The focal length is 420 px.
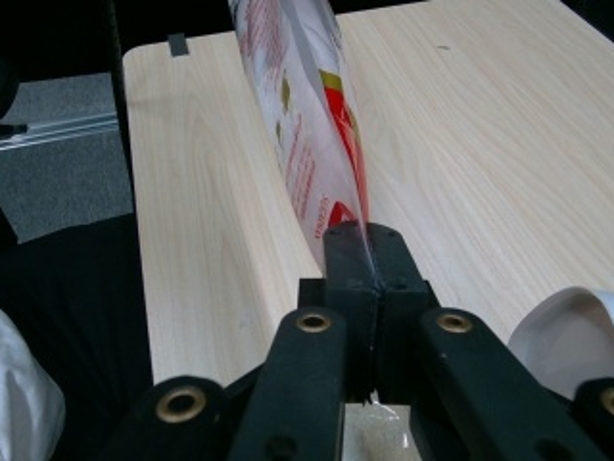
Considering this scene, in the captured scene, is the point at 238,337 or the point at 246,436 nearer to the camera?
the point at 246,436

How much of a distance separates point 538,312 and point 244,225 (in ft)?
0.819

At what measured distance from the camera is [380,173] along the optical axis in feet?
1.291

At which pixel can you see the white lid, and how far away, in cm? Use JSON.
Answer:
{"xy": [588, 337], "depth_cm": 14.5}

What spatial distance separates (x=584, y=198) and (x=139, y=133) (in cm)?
43.4

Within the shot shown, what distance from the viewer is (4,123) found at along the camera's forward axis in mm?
1318

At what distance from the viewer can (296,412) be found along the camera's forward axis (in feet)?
0.177

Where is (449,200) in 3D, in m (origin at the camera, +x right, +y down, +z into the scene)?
(0.130, -0.027, 0.374)

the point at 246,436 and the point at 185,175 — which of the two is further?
the point at 185,175

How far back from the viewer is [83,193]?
116.9 centimetres

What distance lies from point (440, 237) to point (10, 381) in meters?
0.343

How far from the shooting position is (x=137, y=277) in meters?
0.418

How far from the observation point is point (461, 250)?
34.3 centimetres

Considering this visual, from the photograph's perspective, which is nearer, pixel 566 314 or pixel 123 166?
pixel 566 314

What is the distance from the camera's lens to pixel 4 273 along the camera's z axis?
40.0 cm

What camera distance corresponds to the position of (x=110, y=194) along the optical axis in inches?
45.81

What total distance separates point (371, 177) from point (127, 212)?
36.02 inches

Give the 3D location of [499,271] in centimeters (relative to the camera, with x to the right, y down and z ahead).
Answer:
(15.6, 3.3, 33.2)

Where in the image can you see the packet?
(300, 95)
